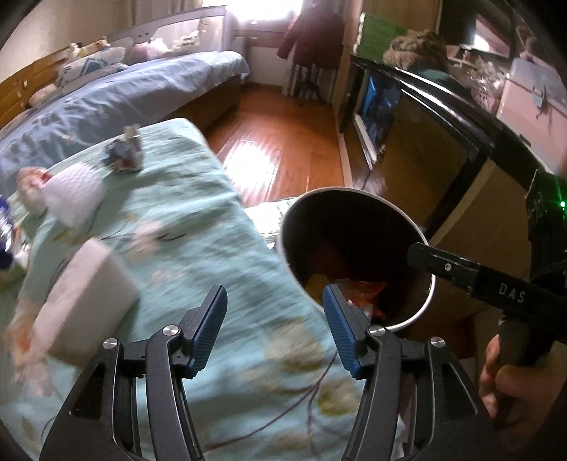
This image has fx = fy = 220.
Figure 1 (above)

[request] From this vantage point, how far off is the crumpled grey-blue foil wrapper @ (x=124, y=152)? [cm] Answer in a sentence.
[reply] Looking through the camera, the crumpled grey-blue foil wrapper @ (x=124, y=152) is about 20.0 centimetres away.
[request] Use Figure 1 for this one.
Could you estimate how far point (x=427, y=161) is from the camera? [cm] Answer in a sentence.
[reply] The depth at point (x=427, y=161) is 32.8 centimetres.
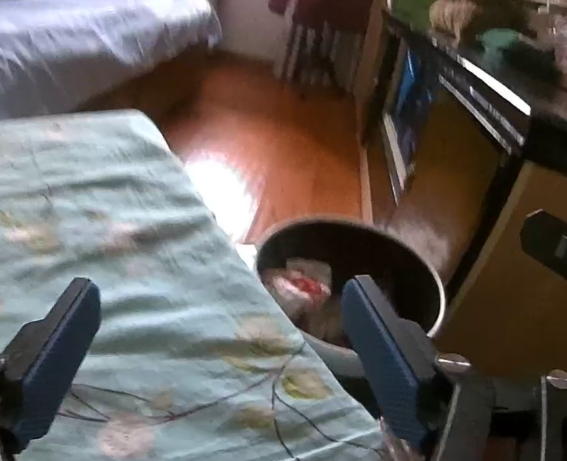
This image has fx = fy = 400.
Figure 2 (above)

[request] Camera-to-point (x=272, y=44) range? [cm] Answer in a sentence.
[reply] Point (x=272, y=44) has a depth from the camera of 256.0 centimetres.
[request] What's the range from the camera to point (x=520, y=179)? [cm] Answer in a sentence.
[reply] From the viewpoint of this photo, point (x=520, y=179) is 40.1 centimetres away.
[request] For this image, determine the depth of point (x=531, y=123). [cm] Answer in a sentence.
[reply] The distance between the camera and point (x=531, y=123) comes out to 34.4 centimetres.
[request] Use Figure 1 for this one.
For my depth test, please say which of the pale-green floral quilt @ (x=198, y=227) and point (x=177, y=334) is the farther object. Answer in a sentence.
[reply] Between point (x=177, y=334) and the pale-green floral quilt @ (x=198, y=227), the one that lies farther from the camera is the pale-green floral quilt @ (x=198, y=227).
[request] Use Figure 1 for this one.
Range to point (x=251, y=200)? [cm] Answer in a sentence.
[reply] Point (x=251, y=200) has a depth from the camera of 92.2 centimetres.
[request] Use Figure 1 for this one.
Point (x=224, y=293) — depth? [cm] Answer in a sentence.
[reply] The distance between the camera and point (x=224, y=293) comes out to 11.1 centimetres.
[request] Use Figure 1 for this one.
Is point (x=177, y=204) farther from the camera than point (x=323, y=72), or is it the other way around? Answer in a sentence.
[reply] Between point (x=177, y=204) and point (x=323, y=72), the greater distance from the camera belongs to point (x=323, y=72).
